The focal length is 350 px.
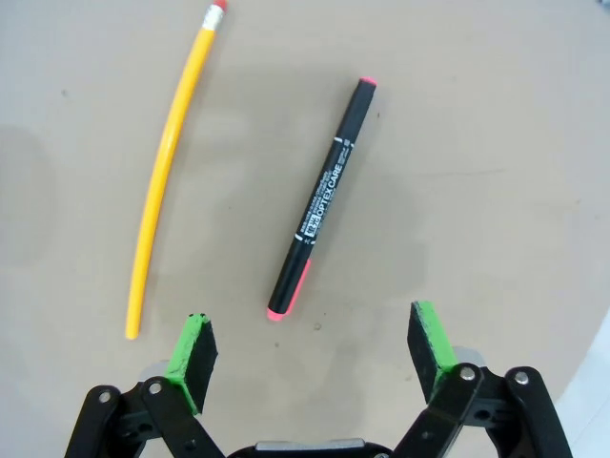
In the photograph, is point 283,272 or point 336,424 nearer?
point 283,272

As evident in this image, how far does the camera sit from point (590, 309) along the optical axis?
24.4cm

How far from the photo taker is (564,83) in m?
0.175

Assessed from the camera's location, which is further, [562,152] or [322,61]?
[562,152]

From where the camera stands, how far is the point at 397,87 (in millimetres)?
164

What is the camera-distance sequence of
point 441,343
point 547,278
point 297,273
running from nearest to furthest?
point 441,343 → point 297,273 → point 547,278

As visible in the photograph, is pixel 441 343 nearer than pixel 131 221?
Yes

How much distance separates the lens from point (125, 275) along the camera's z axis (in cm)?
17.1

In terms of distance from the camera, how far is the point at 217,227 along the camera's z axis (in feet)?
0.564

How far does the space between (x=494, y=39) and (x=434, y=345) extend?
179 millimetres

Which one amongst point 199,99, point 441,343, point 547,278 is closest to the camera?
point 441,343

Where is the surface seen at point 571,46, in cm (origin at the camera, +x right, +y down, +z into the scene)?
(19.2, -13.9, 16.8)

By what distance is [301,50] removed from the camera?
15.2 cm

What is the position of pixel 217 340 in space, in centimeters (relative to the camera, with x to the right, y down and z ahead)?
(-5.2, 5.9, 19.1)

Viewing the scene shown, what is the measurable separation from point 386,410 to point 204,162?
0.209 meters

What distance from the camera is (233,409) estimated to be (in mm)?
209

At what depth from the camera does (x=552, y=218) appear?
20.4cm

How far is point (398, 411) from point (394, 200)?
0.530 feet

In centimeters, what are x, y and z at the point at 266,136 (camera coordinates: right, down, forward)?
(-2.0, -4.9, 16.2)

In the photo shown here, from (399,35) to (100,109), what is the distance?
15.9 centimetres

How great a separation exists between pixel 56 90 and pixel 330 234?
169mm

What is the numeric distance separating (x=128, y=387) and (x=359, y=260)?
17.1 cm

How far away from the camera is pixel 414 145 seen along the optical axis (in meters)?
0.174
